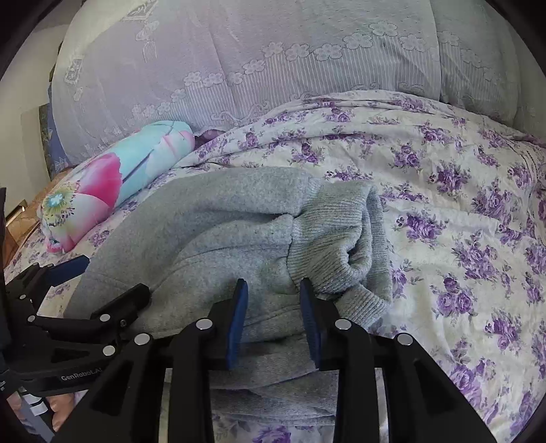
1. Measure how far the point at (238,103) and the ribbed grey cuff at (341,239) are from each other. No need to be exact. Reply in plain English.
From the point at (238,103) to the ribbed grey cuff at (341,239) it is 45 cm.
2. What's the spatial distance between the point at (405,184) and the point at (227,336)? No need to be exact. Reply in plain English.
Going straight from the point at (405,184) to the point at (227,336) covers 28 cm.
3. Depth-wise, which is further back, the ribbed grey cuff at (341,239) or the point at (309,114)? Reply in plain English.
Between the ribbed grey cuff at (341,239) and the point at (309,114), the greater distance from the camera belongs to the point at (309,114).
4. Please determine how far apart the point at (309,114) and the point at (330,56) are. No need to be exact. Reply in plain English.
Going straight from the point at (309,114) to the point at (330,56) covers 13 cm.
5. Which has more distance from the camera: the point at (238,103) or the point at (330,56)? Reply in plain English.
Ranking the point at (330,56) and the point at (238,103) by depth, the farther comes out as the point at (238,103).
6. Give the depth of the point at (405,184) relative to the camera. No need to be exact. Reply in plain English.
In this image, the depth of the point at (405,184) is roughly 24 cm.
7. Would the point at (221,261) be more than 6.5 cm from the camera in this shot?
yes
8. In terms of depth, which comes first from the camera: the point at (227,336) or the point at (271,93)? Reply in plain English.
Comparing the point at (227,336) and the point at (271,93), the smaller distance from the camera belongs to the point at (227,336).
